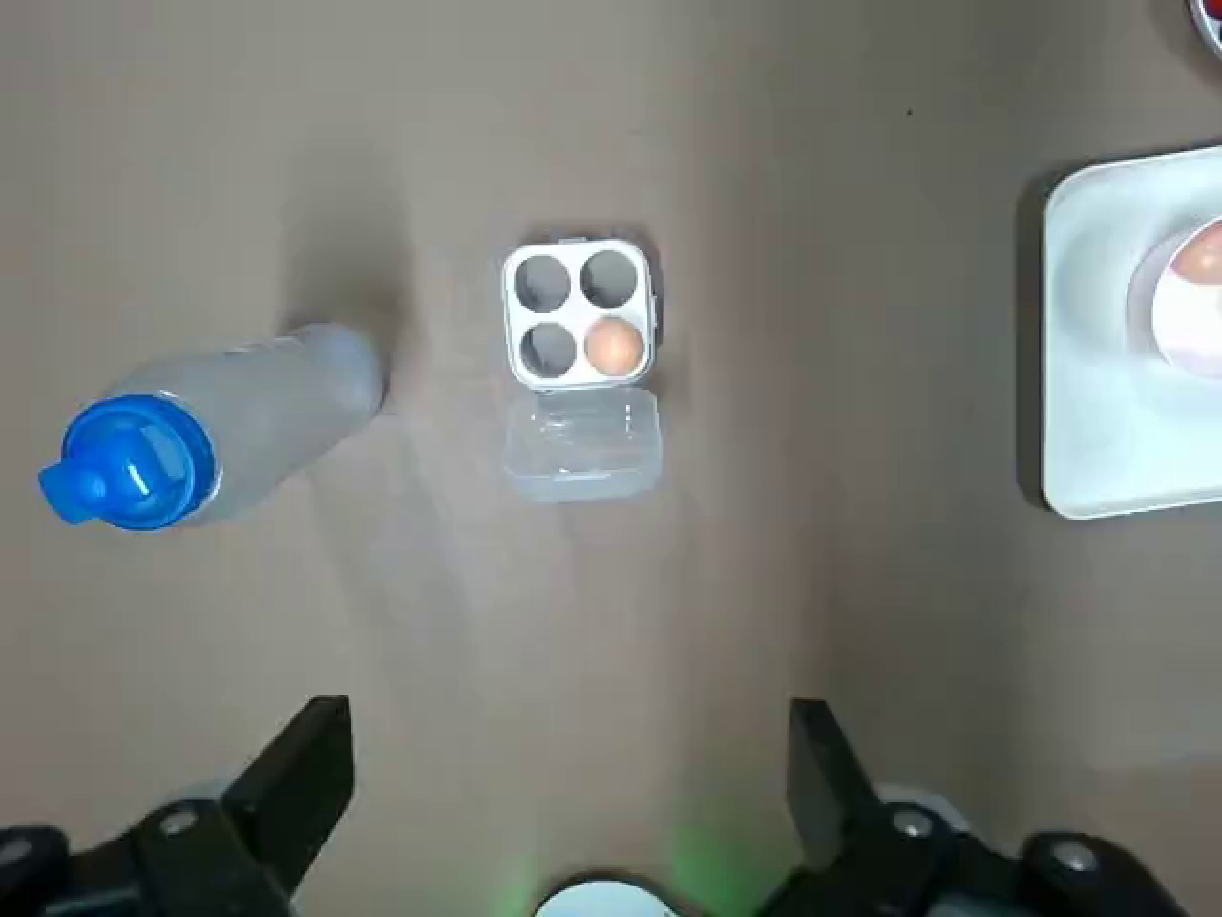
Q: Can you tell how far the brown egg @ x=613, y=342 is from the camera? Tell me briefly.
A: The brown egg @ x=613, y=342 sits about 508mm away.
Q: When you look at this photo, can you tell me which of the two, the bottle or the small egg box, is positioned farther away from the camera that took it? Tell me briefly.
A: I'd go with the small egg box.
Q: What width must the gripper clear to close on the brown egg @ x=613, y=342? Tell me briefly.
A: About 39mm.
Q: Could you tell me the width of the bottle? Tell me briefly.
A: Close to 85mm.
